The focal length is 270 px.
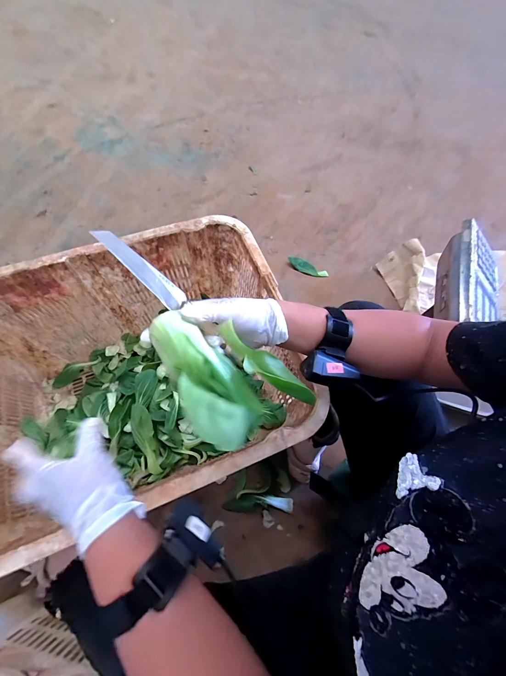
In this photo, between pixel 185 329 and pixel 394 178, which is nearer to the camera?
pixel 185 329

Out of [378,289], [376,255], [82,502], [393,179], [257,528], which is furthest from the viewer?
[393,179]

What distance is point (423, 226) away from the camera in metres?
1.133

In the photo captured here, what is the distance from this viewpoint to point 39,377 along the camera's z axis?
754 millimetres

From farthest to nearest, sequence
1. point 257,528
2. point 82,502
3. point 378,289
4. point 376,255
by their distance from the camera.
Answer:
point 376,255, point 378,289, point 257,528, point 82,502

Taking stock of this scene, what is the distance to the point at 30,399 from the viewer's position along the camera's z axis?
716 mm

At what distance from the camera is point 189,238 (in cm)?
57.1

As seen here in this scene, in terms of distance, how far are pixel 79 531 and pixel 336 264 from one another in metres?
0.970

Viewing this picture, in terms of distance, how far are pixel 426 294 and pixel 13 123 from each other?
6.055 ft

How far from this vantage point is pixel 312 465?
63.1cm

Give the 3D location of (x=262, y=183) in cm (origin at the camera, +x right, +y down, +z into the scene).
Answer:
(4.1, -63.2, 111.7)

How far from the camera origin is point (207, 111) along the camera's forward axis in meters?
1.330

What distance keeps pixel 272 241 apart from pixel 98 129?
0.956m

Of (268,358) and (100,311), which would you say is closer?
(268,358)

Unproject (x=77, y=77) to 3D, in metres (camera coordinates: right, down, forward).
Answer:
(-0.830, -1.233, 1.290)

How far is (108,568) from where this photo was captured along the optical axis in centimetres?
23.0

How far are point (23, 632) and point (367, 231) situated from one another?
4.372 feet

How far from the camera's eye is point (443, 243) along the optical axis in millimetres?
1093

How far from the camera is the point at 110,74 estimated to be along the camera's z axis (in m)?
1.269

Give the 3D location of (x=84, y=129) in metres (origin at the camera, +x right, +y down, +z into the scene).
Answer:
(-0.738, -0.910, 1.189)

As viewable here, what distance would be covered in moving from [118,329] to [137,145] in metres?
0.932

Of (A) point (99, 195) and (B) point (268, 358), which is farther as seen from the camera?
(A) point (99, 195)

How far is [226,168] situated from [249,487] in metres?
1.183
